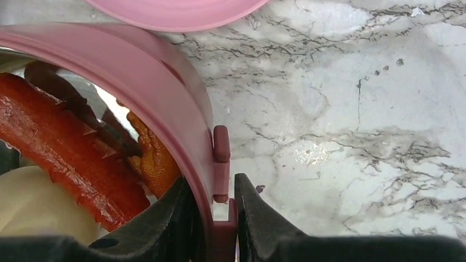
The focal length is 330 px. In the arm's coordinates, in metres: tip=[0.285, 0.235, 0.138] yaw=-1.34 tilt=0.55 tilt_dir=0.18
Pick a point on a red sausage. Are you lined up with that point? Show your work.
Red sausage: at (20, 114)
Where the gripper would land: (217, 181)
Error right in the picture ≈ -0.078 m
Error up in the picture ≈ 0.036 m
Picture right, in the arm's axes = (cos(yaw), sin(yaw)) = (cos(-1.34), sin(-1.34)) = (0.229, -0.973)
Picture up, in the arm's axes = (-sin(yaw), cos(yaw)) = (0.973, 0.229)
Move = error right × picture right + error up × picture up = -0.078 × (0.229, -0.973) + 0.036 × (0.973, 0.229) = (0.017, 0.084) m
Goal = tip + move = (0.285, 0.235) + (0.017, 0.084) = (0.302, 0.319) m
Length of the move = √(0.017² + 0.084²) = 0.086 m
Lined up (within 0.02 m)? 0.086 ≥ 0.02, so no
